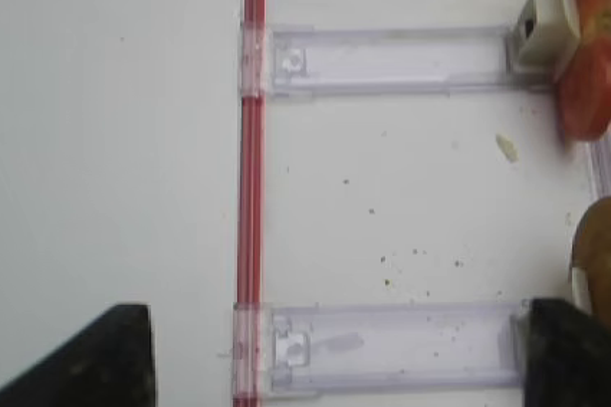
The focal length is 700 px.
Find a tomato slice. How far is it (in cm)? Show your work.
Position in the image: (588, 88)
Edges: (573, 139), (603, 37)
Span in pixels = √((603 − 573)² + (139 − 37)²) = 106 px
True span ≈ 4.5 cm
Distance = focal length × true span / span in pixels = 700 × 4.5 / 106 = 29.7 cm
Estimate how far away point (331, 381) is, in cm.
30.3
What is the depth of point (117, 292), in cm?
31.6
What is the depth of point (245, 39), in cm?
35.6
